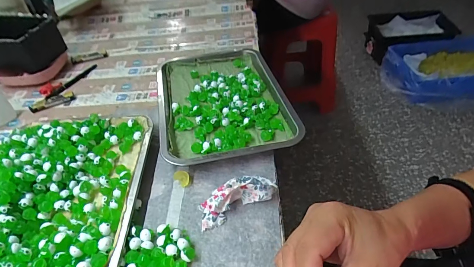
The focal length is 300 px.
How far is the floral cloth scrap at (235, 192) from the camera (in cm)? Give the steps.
Opposite edges: (201, 226), (277, 186)
Physical size ≈ 10.8 cm
Size in the image = √((277 - 201)² + (226 - 186)²) = 86 px
Distance from the camera = focal length × physical size / size in the image = 300 × 10.8 / 86 = 37.7 cm
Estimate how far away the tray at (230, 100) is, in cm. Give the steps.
Opposite edges: (158, 127), (305, 128)
Physical size ≈ 26.1 cm
Size in the image = √((305 - 158)² + (128 - 127)²) = 147 px
Distance from the camera = focal length × physical size / size in the image = 300 × 26.1 / 147 = 53.3 cm
